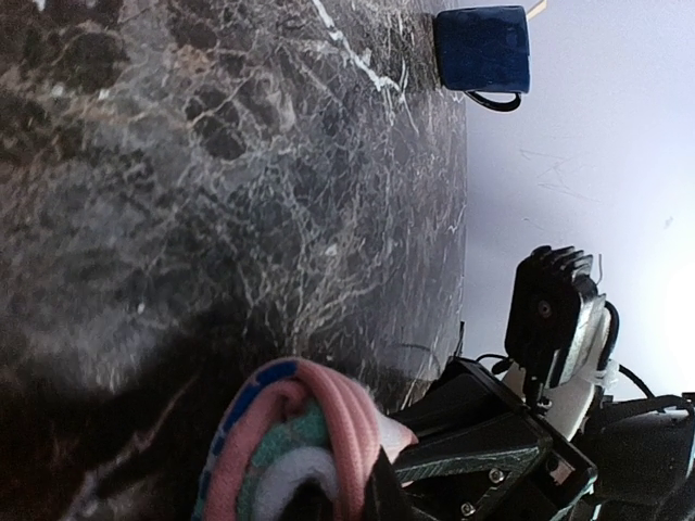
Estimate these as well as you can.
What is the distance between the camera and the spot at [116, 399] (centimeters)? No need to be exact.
6 centimeters
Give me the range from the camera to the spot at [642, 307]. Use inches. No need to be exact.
22 inches
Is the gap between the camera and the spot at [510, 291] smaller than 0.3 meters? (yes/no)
no
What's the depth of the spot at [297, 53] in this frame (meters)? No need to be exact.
0.10 meters
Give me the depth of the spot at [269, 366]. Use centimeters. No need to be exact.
9 centimeters
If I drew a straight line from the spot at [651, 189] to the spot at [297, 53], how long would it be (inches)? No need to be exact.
27 inches
